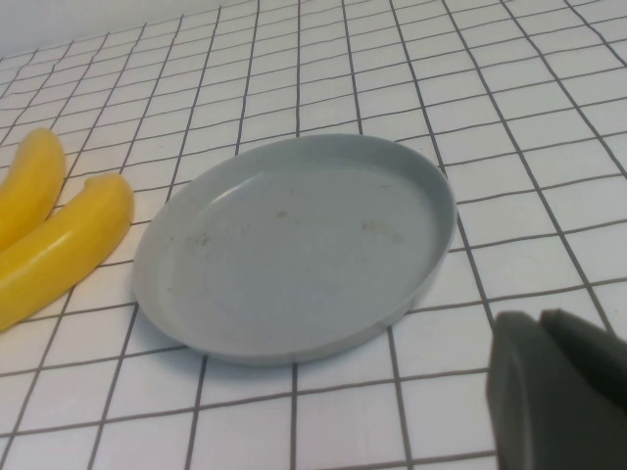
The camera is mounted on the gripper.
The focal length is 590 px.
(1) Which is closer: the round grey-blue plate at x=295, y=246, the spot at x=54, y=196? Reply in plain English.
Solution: The round grey-blue plate at x=295, y=246 is the nearer one.
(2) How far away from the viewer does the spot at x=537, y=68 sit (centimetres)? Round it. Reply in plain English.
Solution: That's 45 centimetres.
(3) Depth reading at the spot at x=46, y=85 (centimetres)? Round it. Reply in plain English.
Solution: Roughly 66 centimetres.
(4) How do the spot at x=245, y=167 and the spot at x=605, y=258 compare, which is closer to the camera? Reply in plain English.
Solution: That's the spot at x=605, y=258.
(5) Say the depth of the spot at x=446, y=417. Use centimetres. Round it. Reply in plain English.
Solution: About 26 centimetres from the camera.
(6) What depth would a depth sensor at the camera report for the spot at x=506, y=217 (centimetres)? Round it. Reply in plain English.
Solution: 34 centimetres from the camera.
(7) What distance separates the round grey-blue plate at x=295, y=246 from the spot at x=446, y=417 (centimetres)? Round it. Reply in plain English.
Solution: They're about 14 centimetres apart.
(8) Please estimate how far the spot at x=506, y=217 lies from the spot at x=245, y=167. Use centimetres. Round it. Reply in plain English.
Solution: It comes to 18 centimetres.
